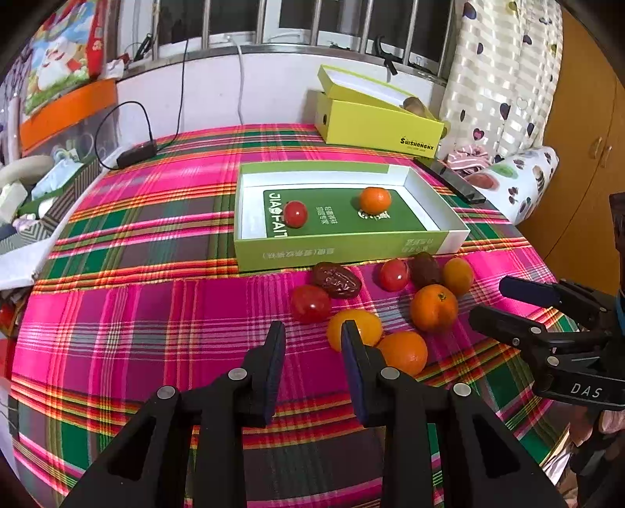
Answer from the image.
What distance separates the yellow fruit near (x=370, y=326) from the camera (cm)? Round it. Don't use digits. fifteen centimetres
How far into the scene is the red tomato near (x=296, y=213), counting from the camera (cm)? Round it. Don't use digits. twenty-three centimetres
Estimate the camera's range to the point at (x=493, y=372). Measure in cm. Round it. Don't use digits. fifteen centimetres
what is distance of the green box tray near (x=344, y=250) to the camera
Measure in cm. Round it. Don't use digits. twenty-one centimetres
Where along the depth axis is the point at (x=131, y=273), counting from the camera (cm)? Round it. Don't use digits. nineteen centimetres
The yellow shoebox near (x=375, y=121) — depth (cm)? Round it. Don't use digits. forty-two centimetres
